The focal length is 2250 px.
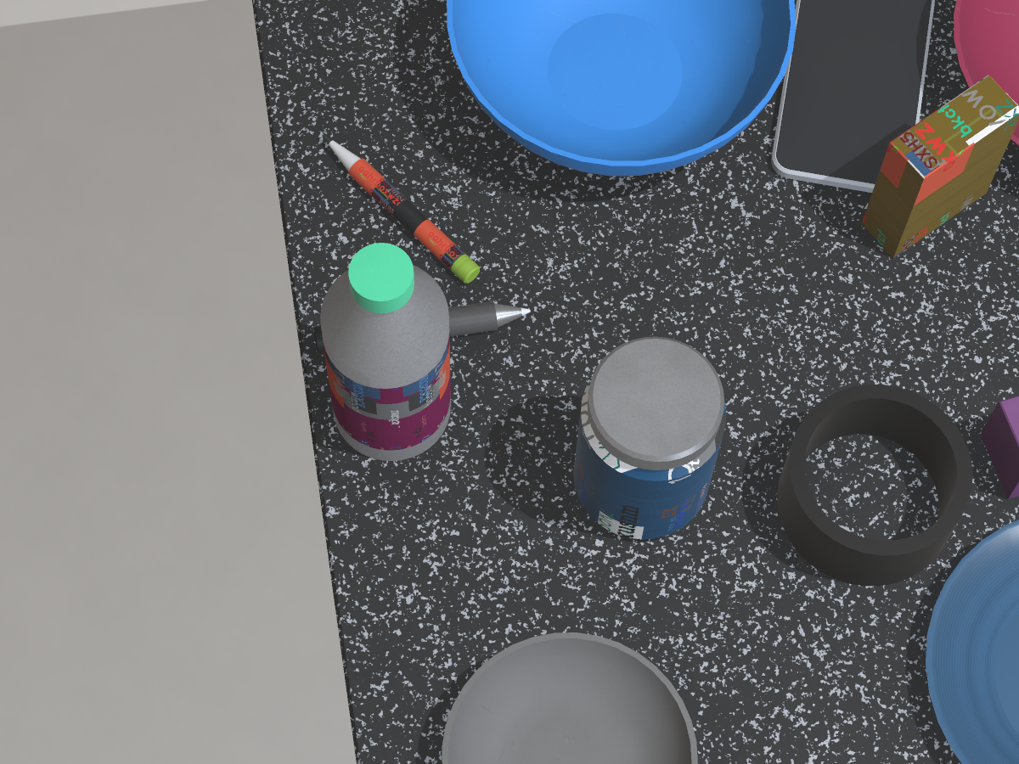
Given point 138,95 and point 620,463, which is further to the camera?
point 138,95

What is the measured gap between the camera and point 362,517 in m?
1.154

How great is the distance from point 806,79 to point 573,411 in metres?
0.238

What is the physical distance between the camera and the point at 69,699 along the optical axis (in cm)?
175.0

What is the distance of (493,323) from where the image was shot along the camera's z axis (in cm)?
118.6

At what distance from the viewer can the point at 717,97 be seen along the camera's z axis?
4.076ft

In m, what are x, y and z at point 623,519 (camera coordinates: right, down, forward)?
(0.057, 0.069, 1.124)

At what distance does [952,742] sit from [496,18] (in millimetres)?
465

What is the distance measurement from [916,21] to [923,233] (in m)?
0.134

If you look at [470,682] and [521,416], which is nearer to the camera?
[470,682]

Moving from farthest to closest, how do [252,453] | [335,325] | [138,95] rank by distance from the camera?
[138,95]
[252,453]
[335,325]

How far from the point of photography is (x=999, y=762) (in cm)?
109.6

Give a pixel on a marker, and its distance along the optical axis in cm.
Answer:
(407, 214), 121.1 cm

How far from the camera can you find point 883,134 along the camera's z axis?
48.81 inches

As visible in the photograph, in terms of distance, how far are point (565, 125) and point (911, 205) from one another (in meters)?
0.200

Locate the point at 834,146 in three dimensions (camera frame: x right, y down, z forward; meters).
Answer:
(0.179, -0.130, 1.236)

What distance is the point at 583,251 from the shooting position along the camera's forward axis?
121.7 cm

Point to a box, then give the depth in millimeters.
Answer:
(940, 165), 1138 millimeters

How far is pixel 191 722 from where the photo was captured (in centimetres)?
174.5
